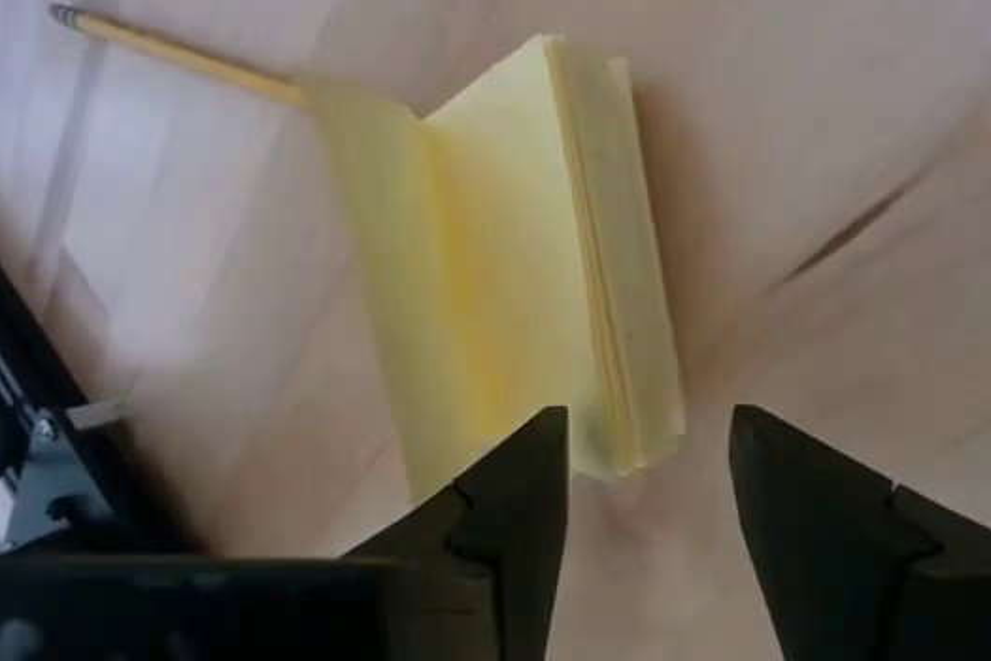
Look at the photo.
<question>Is the yellow pencil positioned less than 20 centimeters from the arm's fingertips?</question>
<answer>No</answer>
